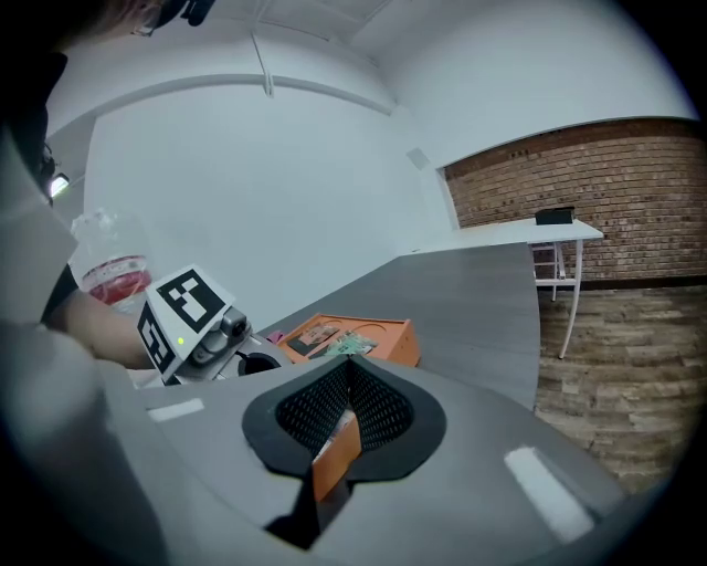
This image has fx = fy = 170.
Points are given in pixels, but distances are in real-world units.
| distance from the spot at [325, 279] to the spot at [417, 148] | 53.6 in |
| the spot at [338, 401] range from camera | 3.5 in |
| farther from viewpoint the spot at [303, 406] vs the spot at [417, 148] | The spot at [417, 148] |
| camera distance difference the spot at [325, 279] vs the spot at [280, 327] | 7.9 in |
